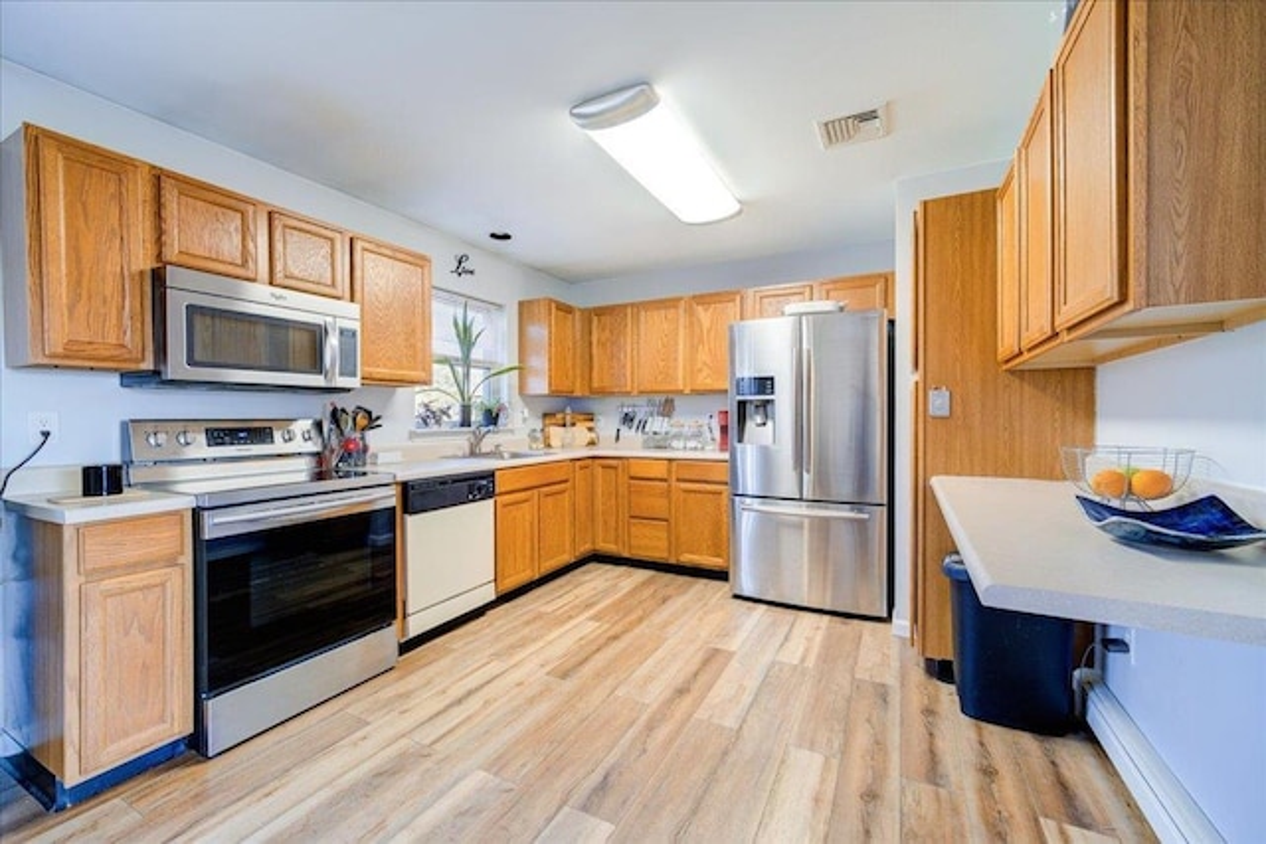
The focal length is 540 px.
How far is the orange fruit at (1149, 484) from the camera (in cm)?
126.0
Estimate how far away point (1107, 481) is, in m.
1.320
